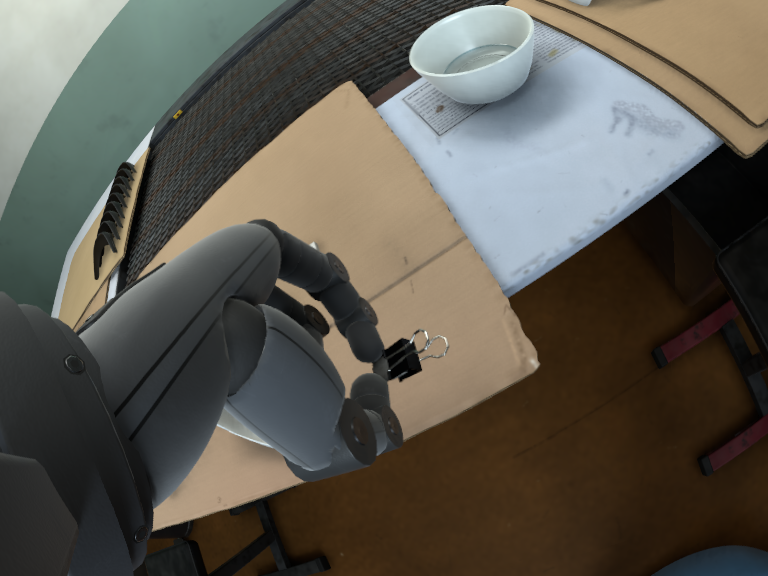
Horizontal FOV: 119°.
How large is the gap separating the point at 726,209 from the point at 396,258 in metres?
1.07

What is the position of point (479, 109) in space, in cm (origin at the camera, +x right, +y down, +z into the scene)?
(8.1, -15.2, 28.4)

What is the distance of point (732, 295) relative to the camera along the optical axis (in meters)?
0.35

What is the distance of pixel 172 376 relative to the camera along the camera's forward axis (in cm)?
5.8

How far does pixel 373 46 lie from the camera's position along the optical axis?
1.517ft

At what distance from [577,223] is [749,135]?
0.16 metres

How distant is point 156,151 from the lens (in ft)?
2.80

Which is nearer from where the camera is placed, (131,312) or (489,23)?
(131,312)

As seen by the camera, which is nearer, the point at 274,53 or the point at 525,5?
the point at 525,5

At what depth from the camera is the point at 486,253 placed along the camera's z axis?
0.766 feet

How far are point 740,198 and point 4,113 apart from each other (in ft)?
7.95

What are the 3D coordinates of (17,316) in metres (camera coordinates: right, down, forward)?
(-0.056, 0.004, 0.037)

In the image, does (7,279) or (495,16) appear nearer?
(495,16)

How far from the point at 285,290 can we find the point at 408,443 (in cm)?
79.2

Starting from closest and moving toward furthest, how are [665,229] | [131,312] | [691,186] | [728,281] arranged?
[131,312], [728,281], [665,229], [691,186]

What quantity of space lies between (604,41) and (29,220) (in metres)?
1.94

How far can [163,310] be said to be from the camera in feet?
0.21

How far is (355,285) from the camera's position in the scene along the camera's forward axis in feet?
0.89

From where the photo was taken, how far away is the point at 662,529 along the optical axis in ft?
1.80

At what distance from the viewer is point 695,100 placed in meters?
0.18

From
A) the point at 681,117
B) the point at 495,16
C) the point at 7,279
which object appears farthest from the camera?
the point at 7,279

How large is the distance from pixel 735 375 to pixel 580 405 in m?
0.42

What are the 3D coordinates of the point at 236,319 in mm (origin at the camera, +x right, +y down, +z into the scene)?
(-34, 7, 81)
